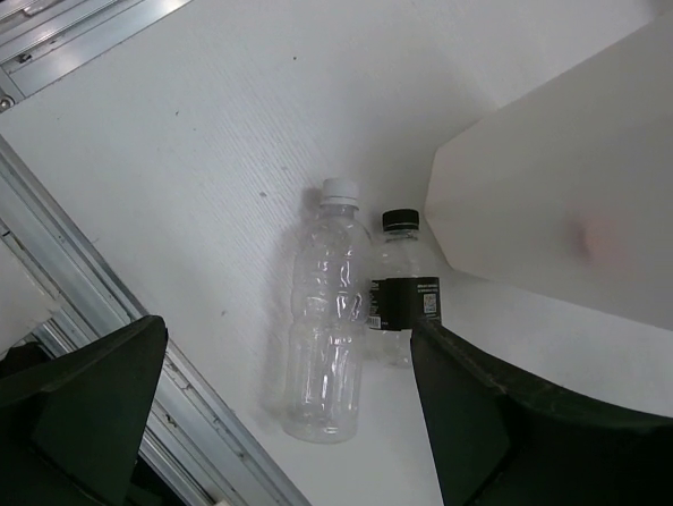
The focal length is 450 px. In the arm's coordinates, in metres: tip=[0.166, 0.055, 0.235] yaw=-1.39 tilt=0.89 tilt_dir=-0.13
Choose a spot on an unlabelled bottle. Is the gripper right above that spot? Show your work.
Unlabelled bottle: pixel (331, 283)
Spot straight below the gripper: (199, 284)
Error right in the image: about 0.098 m
Error up in the image: about 0.000 m
Image right, in the arm's axes = (cos(yaw), sin(yaw)) = (cos(-1.39), sin(-1.39)) = (0.180, -0.984)
Image up, in the arm's axes = (-sin(yaw), cos(yaw)) = (0.984, 0.180)
Move = error right * image right + error up * image up = 0.098 * (0.180, -0.984) + 0.000 * (0.984, 0.180) = (0.018, -0.096) m
Target = tip + move = (0.166, 0.055) + (0.018, -0.096) = (0.184, -0.041) m
Distance to move = sqrt(0.018^2 + (-0.096)^2) = 0.098 m
Lined up (within 0.02 m)? 0.098 >= 0.02, so no
